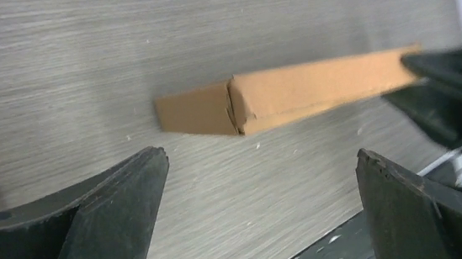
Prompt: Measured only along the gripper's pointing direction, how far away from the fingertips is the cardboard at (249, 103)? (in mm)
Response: 37mm

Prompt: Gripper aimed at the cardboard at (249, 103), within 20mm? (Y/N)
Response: Y

